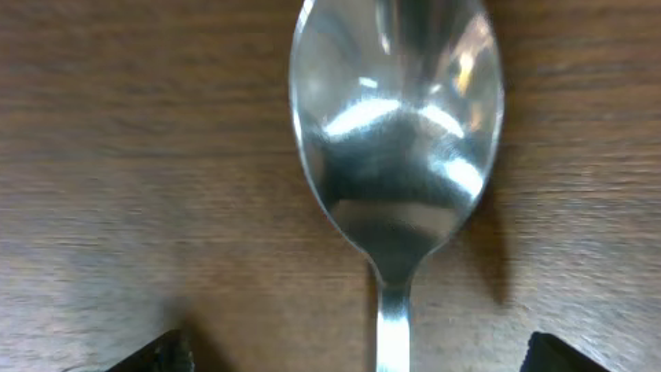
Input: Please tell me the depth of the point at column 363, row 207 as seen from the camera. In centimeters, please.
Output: That's 9.5 cm.
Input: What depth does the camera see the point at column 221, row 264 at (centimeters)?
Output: It's roughly 11.6 cm from the lens.
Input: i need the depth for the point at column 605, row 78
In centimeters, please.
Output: Around 8.9 cm.
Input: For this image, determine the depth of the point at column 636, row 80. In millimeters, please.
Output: The camera is 88 mm from the point at column 636, row 80.
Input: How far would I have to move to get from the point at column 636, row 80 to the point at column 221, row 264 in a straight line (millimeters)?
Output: They're about 104 mm apart.
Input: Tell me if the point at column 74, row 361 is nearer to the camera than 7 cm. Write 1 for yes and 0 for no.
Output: 0
